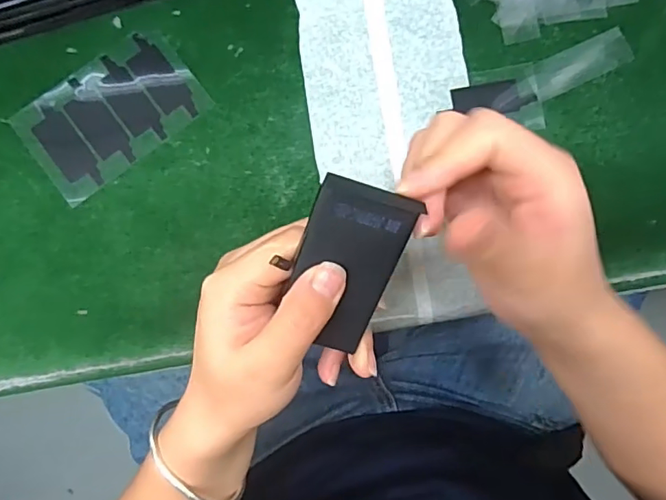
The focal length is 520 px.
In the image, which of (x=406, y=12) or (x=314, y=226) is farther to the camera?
(x=406, y=12)

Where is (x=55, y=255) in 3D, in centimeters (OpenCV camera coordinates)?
(-14.9, 0.3, 27.7)

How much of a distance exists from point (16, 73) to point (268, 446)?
0.34m

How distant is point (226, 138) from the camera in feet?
0.94

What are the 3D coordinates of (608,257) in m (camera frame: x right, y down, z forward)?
(0.155, 0.004, 0.290)

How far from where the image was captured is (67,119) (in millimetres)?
284

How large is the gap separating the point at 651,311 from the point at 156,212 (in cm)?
112.0

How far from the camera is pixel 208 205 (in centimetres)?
28.1

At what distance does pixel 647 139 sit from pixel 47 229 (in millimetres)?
336

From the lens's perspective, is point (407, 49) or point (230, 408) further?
point (407, 49)

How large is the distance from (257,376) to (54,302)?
13.9cm

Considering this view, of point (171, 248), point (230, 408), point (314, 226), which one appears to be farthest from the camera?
point (171, 248)

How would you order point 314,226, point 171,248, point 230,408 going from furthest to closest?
1. point 171,248
2. point 230,408
3. point 314,226

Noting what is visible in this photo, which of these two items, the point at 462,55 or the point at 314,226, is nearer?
the point at 314,226

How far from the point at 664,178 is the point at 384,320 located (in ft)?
0.59

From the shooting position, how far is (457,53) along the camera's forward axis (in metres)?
0.29

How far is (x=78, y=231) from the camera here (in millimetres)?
278

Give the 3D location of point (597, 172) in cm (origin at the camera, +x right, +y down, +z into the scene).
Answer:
(14.9, -4.4, 29.0)

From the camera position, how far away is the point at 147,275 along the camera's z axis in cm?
27.7

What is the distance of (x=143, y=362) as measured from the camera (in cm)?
27.7

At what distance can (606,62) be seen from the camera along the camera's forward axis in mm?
293

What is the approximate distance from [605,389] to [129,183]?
10.85 inches

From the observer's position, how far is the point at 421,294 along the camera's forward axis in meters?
0.28
